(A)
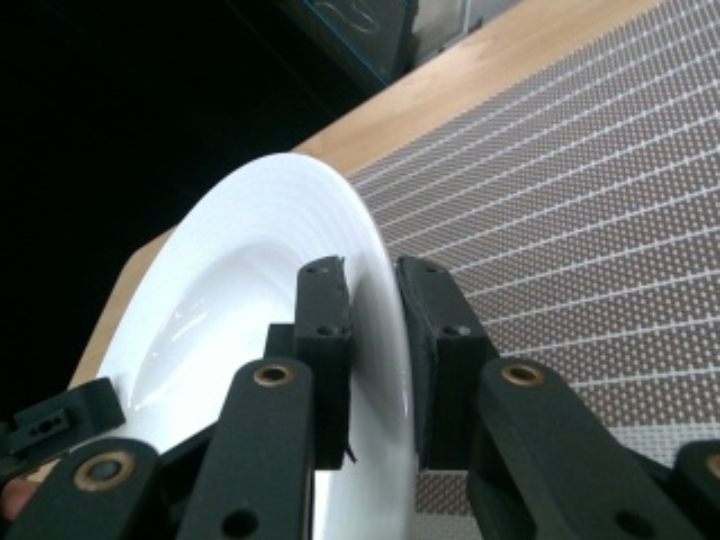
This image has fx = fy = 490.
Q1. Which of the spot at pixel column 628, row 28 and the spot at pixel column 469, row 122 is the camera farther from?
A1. It would be the spot at pixel column 469, row 122.

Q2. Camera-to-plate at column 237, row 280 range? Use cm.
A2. Around 20.0 centimetres.

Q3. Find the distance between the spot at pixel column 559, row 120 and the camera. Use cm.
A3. 19.2 centimetres, roughly.

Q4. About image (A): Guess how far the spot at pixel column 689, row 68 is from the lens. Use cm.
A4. Around 16.4 centimetres.

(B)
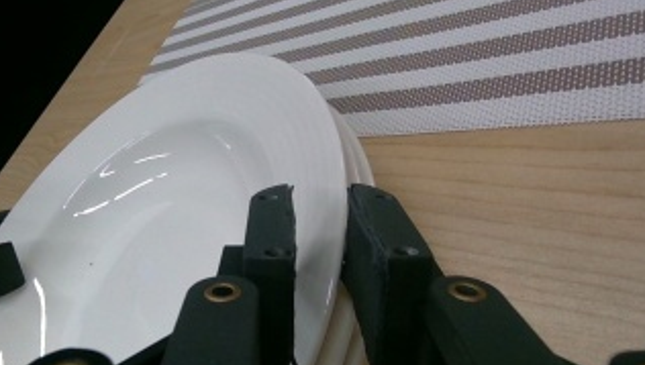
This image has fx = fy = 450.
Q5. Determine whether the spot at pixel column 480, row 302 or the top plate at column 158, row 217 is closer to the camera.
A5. Should be the spot at pixel column 480, row 302.

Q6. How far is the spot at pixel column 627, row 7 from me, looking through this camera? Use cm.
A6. Close to 17.2 centimetres.

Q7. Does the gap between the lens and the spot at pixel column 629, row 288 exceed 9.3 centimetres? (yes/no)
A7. yes

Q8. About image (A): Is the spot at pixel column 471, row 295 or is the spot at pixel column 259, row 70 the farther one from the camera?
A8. The spot at pixel column 259, row 70 sits farther back.

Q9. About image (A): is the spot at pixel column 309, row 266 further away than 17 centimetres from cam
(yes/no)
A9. no

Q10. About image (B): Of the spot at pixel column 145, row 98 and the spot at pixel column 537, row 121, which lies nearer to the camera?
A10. That would be the spot at pixel column 537, row 121.

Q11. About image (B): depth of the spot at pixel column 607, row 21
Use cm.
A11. It's 17.3 centimetres away.

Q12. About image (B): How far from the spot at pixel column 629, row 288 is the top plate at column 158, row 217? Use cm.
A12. Approximately 17.8 centimetres.

